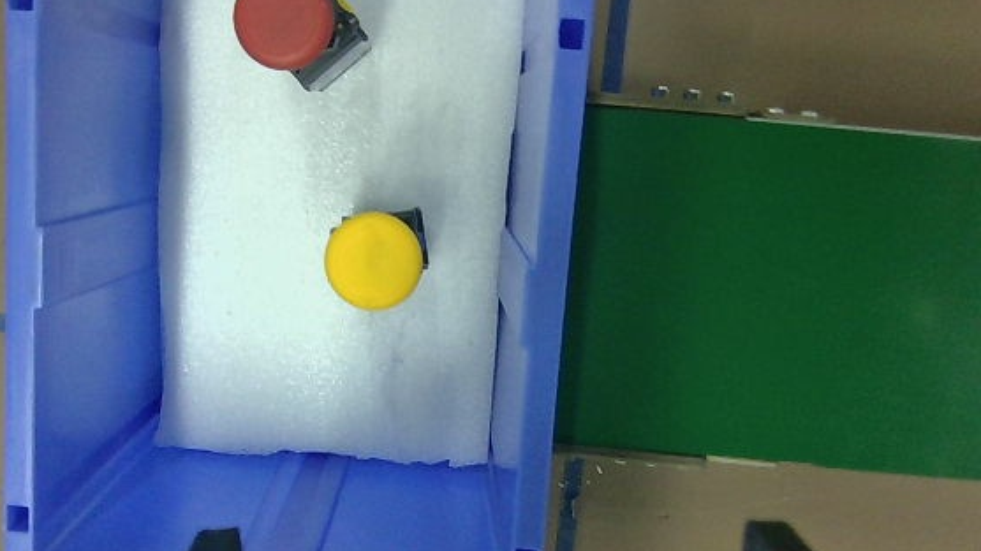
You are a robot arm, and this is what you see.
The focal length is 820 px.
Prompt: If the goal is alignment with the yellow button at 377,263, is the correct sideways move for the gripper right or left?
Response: Left.

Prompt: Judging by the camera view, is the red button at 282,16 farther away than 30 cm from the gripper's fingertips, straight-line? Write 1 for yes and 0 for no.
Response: 0

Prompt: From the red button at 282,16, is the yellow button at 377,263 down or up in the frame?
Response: Down.

